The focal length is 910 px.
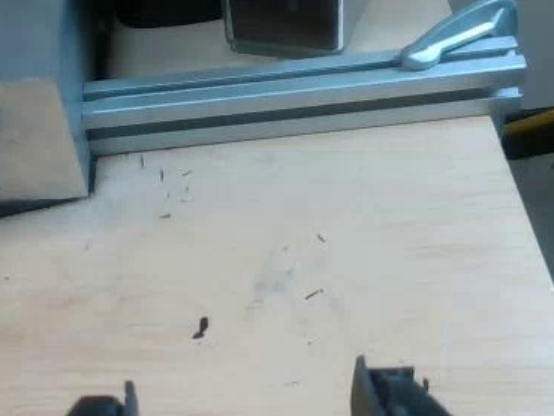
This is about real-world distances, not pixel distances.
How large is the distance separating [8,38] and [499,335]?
0.906ft

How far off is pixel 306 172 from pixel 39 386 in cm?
18.2

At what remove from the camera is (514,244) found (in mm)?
445

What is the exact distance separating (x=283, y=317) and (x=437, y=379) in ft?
0.245

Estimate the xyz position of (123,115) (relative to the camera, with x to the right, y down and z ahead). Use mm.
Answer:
(-83, -50, 495)

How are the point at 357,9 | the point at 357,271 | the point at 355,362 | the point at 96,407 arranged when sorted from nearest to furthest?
1. the point at 96,407
2. the point at 355,362
3. the point at 357,271
4. the point at 357,9

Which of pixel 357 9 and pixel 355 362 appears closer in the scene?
pixel 355 362

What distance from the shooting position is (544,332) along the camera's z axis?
1.328ft

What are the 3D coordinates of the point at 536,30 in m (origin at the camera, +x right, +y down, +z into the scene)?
(0.392, -0.267, 1.441)

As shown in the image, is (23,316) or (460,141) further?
(460,141)

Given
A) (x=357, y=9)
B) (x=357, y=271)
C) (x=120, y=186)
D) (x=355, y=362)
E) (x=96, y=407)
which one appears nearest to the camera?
(x=96, y=407)

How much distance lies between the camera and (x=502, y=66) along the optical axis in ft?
1.638

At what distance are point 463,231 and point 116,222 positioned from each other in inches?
6.91

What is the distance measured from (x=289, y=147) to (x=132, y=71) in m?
0.125

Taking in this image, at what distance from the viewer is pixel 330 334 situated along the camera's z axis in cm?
41.0

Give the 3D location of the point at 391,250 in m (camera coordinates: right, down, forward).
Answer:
(0.055, 0.021, 0.446)

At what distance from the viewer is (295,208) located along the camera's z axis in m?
0.472

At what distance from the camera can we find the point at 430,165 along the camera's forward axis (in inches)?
19.31

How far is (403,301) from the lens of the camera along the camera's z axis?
422 millimetres

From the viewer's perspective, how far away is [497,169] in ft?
1.589

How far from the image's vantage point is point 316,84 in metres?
0.502

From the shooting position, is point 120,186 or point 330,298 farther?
point 120,186

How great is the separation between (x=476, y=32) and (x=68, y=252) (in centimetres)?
24.9
